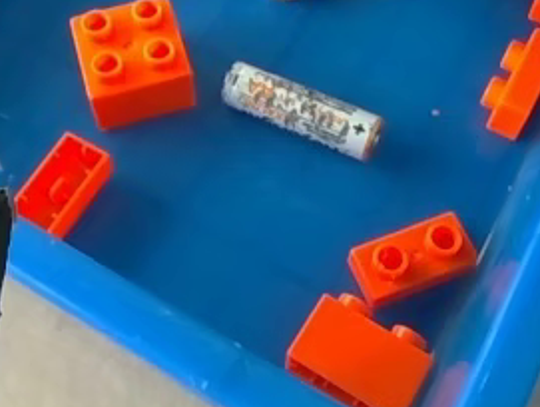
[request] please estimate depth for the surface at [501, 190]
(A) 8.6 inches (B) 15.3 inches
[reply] (A) 8.6 inches
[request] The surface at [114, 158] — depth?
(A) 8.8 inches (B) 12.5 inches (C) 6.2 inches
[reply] (A) 8.8 inches
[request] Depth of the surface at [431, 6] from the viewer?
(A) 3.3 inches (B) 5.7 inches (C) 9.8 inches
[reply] (C) 9.8 inches
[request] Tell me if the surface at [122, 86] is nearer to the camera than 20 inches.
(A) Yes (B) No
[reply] (A) Yes
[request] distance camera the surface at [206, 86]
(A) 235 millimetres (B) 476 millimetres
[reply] (A) 235 millimetres
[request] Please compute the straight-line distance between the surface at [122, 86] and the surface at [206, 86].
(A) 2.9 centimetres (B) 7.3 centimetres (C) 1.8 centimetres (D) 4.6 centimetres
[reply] (A) 2.9 centimetres
